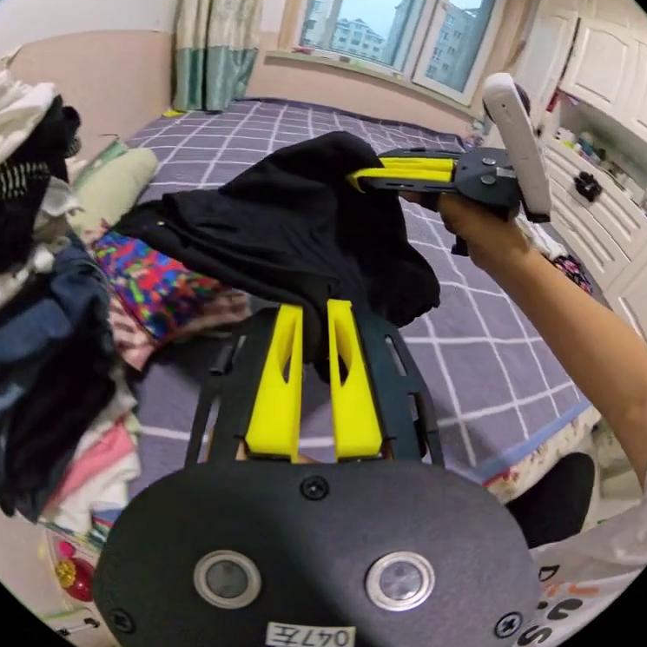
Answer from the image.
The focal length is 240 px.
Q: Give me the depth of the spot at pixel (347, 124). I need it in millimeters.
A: Depth: 1410 mm.
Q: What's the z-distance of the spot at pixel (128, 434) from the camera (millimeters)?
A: I'd say 277 mm.
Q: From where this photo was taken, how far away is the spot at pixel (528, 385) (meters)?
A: Roughly 0.547 m from the viewpoint.
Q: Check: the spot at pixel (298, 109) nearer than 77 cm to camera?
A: no
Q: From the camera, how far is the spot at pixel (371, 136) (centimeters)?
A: It's roughly 135.1 cm from the lens.
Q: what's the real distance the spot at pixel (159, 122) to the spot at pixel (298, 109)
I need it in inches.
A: Best guess: 41.7 in.
